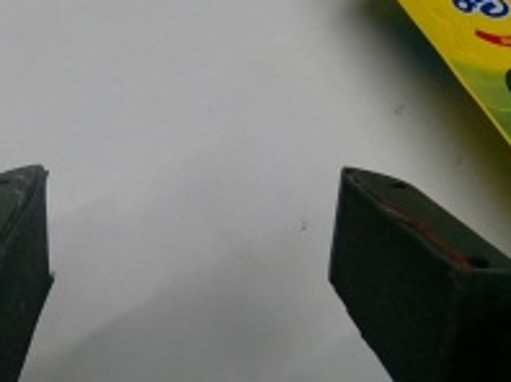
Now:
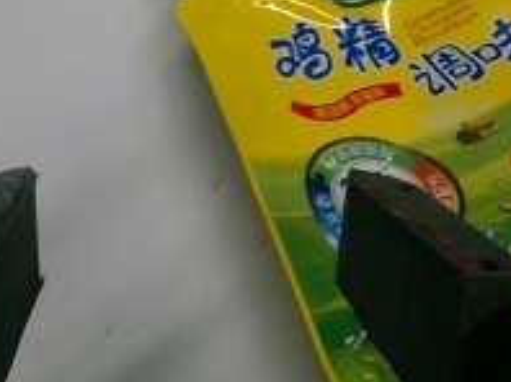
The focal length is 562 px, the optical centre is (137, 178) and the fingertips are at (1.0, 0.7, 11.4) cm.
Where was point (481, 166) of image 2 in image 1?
out of view
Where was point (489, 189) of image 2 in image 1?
out of view
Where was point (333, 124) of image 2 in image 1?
out of view
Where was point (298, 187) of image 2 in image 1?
[504, 90]
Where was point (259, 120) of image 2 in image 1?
[449, 37]
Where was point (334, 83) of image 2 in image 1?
out of view
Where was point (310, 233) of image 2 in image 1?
out of view
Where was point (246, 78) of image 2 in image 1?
[429, 7]
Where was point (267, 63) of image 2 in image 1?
out of view
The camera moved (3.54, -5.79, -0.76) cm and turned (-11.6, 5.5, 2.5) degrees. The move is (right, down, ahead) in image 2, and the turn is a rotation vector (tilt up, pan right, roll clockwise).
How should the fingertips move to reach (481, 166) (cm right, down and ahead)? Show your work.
In image 1: out of view, so can't triangulate
Estimated depth ~ 15.3 cm
Right of the camera = (x - centre x) * depth / focal length = (481 - 137) * 15.3 / 562 = 9.4 cm
Down from the camera = (y - centre y) * depth / focal length = (166 - 178) * 15.3 / 562 = -0.3 cm
From the fingertips = (right, down, depth) - fingertips = (9.4, -0.3, 15.3) - (1.0, 0.7, 11.4) = (8.4, -1.0, 3.9) cm
Would closing now pinch that exact spot? no
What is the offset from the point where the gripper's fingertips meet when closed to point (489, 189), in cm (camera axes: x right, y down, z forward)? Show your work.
In image 1: out of view, so can't triangulate
Estimated depth ~ 14.8 cm
Right of the camera = (x - centre x) * depth / focal length = (489 - 137) * 14.8 / 562 = 9.3 cm
Down from the camera = (y - centre y) * depth / focal length = (189 - 178) * 14.8 / 562 = 0.3 cm
From the fingertips = (right, down, depth) - fingertips = (9.3, 0.3, 14.8) - (1.0, 0.7, 11.4) = (8.3, -0.4, 3.4) cm
Would closing now pinch that exact spot? no
